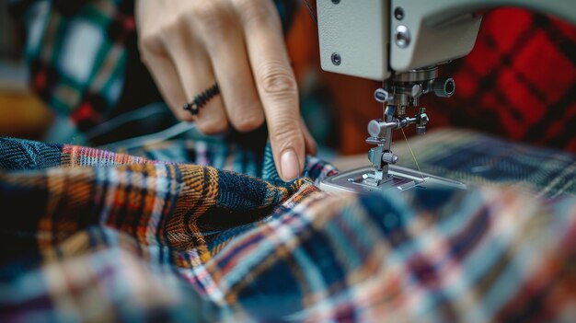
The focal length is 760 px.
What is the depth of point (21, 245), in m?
0.216
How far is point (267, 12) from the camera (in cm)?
34.1
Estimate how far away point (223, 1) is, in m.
0.344
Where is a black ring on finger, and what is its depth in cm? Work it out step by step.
Position in the image: (201, 99)
Edge pixels: (187, 110), (217, 86)
Size in pixels = √((217 − 187)² + (110 − 86)²) = 38 px
Real size ≈ 1.8 cm
Distance from the camera = focal length × real size / size in pixels = 760 × 1.8 / 38 = 36.0 cm
